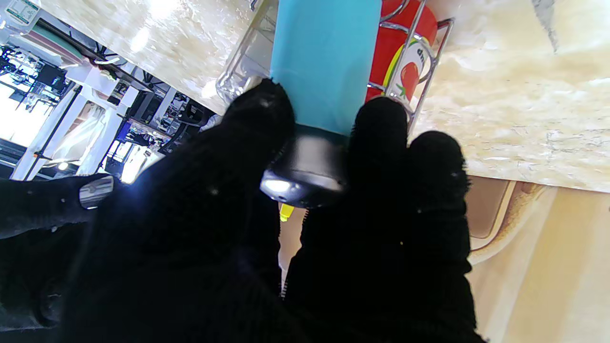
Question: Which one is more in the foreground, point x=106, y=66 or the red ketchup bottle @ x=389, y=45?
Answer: red ketchup bottle @ x=389, y=45

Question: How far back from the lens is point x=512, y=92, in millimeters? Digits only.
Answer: 196

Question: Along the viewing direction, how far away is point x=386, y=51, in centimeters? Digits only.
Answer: 14.8

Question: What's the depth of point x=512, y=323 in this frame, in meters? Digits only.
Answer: 0.265

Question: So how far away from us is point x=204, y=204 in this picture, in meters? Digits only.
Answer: 0.062

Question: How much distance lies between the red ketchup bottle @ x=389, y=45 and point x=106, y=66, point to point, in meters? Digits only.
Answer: 1.099

